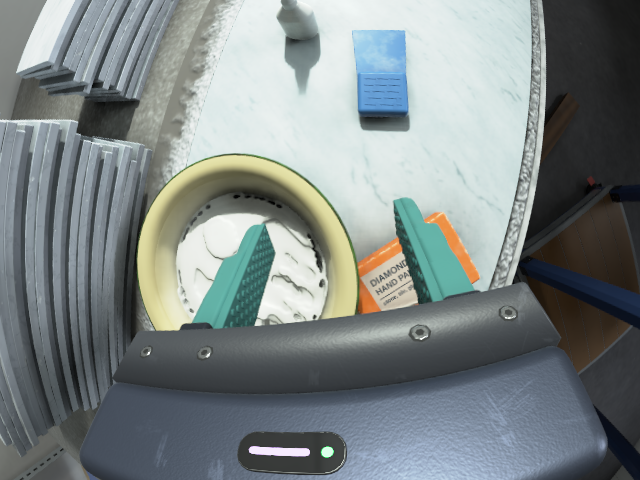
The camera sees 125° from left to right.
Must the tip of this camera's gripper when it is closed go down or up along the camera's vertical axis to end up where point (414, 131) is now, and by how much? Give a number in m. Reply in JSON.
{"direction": "up", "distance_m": 0.084}

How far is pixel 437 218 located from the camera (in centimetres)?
20.0

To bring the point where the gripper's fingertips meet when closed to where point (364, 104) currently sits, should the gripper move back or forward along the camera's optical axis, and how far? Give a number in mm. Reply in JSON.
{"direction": "forward", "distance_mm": 65}

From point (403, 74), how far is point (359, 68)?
0.129 ft

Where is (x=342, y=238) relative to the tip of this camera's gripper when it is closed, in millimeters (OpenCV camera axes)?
(9, 6, 36)

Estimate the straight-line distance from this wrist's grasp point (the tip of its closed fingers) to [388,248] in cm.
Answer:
7.3

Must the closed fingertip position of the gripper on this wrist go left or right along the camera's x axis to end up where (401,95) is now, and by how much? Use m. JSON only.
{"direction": "right", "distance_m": 0.060}

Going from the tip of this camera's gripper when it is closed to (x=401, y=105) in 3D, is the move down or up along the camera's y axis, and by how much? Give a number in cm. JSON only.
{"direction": "up", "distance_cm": 10.1}

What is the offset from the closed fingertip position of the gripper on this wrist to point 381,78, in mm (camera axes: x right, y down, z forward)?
(45, -126, 59)

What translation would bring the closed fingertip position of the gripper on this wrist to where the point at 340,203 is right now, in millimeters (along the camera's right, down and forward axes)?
(11, -24, 89)

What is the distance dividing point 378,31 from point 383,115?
0.090m

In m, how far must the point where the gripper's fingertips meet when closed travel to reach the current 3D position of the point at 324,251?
0.068

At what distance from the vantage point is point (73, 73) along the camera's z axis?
184 mm

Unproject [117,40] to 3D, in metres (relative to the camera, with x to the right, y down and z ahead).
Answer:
(-0.220, -0.217, 0.211)

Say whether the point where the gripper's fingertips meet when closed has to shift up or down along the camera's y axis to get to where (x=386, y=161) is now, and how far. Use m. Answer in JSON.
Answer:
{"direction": "up", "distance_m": 0.058}

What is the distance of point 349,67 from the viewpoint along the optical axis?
22.8 centimetres

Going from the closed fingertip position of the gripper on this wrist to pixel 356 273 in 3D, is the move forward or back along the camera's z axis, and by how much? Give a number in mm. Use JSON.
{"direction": "forward", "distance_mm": 37}

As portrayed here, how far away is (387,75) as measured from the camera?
21.1 cm

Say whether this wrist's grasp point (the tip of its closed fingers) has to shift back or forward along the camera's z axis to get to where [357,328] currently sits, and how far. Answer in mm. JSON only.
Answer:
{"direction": "back", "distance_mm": 90}

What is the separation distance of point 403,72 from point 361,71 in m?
0.036
